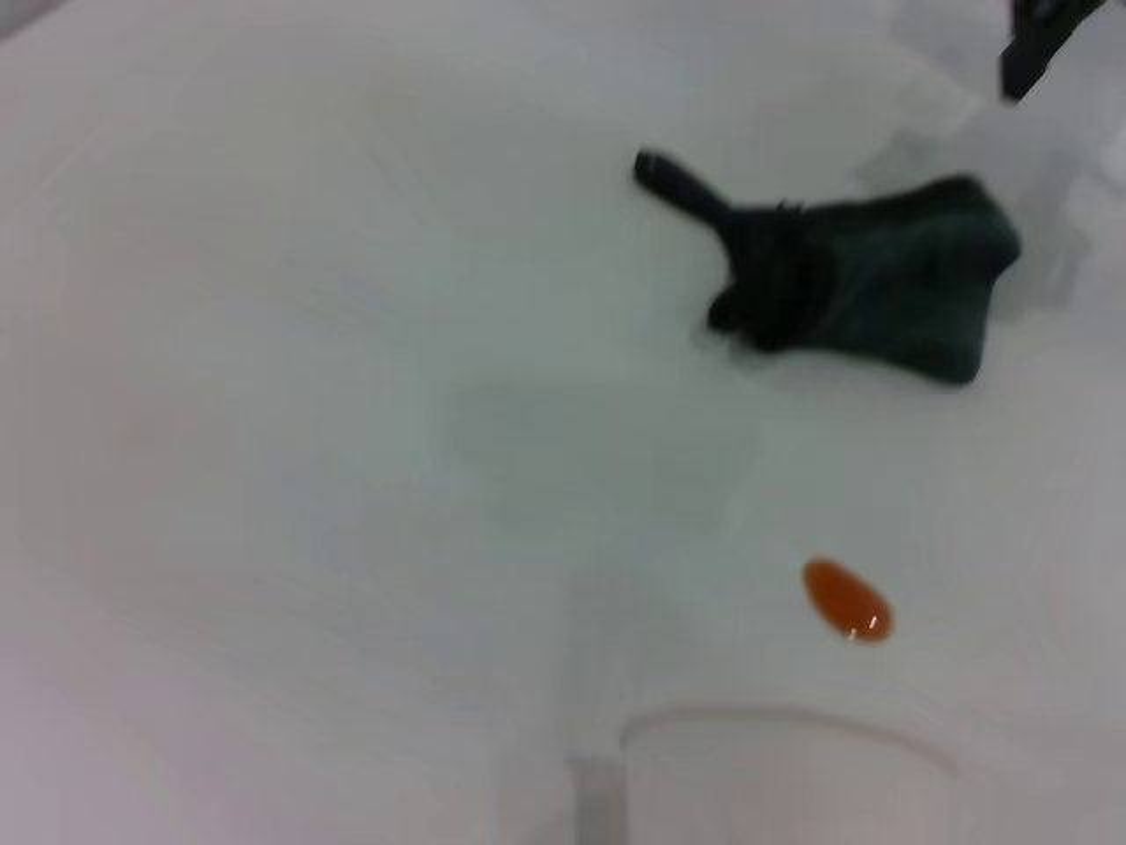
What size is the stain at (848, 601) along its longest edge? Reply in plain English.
It measures roughly 31 mm.

